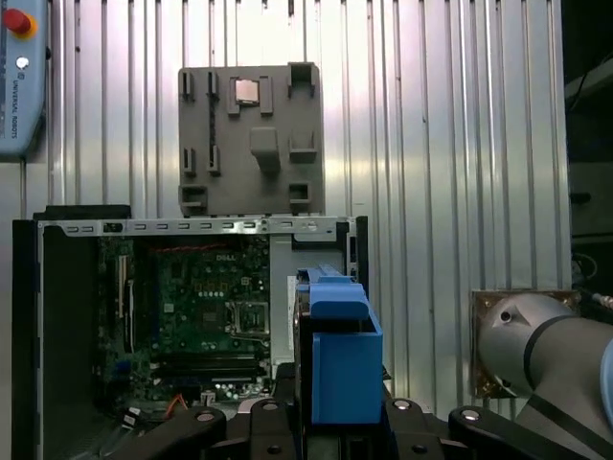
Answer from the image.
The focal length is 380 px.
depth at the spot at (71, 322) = 45 cm
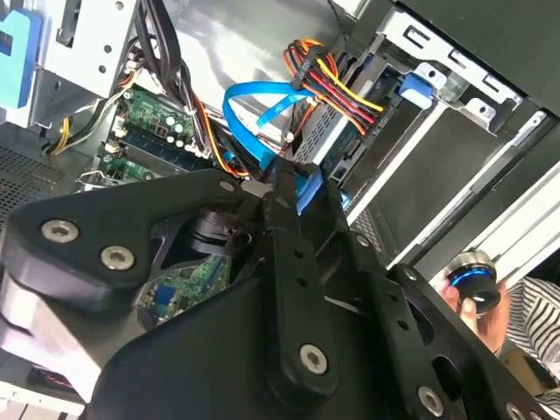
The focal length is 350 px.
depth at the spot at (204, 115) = 27 cm
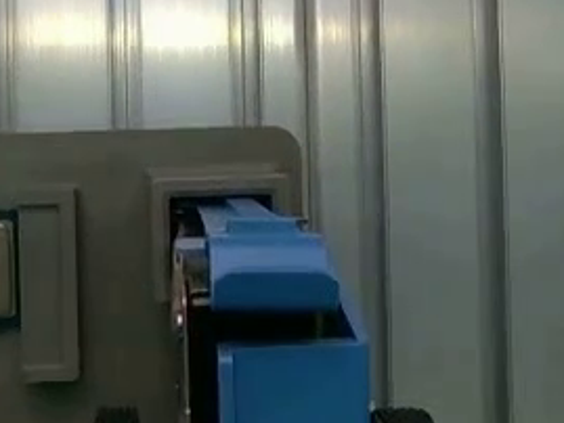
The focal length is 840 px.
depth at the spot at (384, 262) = 28 cm
